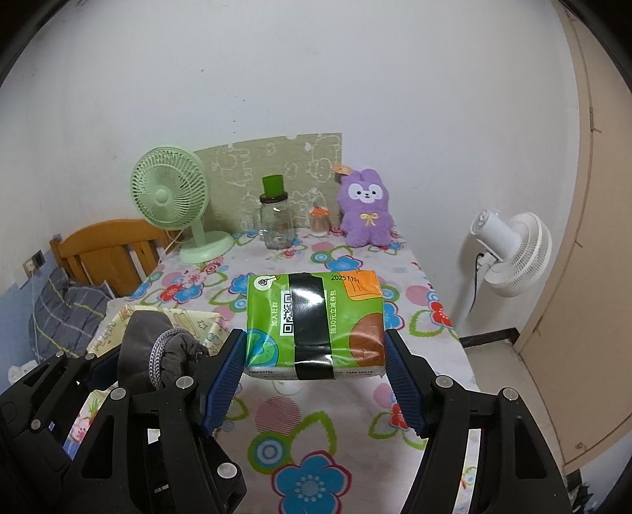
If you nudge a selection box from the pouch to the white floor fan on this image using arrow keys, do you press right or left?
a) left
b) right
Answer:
b
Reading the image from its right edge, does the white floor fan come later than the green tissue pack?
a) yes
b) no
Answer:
b
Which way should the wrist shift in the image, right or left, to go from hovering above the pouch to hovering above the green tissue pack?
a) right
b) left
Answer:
a
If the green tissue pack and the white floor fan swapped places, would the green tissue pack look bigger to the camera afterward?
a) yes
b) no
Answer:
b
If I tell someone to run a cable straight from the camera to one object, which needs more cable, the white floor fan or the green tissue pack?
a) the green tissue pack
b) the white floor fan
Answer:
b
